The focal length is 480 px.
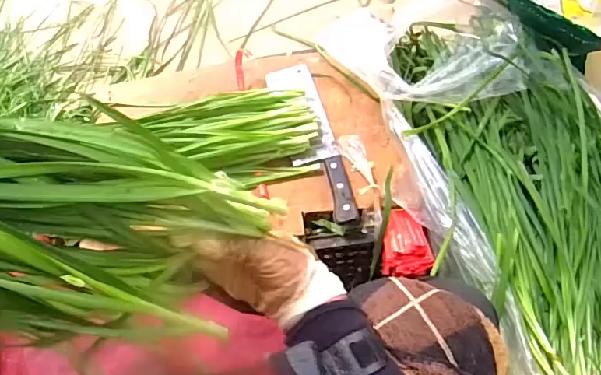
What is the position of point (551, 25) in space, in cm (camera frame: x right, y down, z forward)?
(38.5, -25.0, 62.2)

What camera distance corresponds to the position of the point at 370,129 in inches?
27.55

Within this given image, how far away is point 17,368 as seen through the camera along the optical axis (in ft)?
1.299

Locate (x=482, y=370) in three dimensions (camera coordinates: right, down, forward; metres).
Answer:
(0.182, 0.165, 0.414)

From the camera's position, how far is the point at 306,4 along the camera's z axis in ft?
3.875

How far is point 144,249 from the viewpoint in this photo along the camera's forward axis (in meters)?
0.322

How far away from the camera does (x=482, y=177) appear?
1.947 feet

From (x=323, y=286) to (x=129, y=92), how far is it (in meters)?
0.533

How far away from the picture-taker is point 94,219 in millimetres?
286

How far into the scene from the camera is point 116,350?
16.04 inches

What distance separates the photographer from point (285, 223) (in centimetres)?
64.4

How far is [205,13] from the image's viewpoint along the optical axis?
1192 millimetres

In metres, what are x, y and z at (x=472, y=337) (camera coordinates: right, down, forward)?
(0.167, 0.133, 0.418)
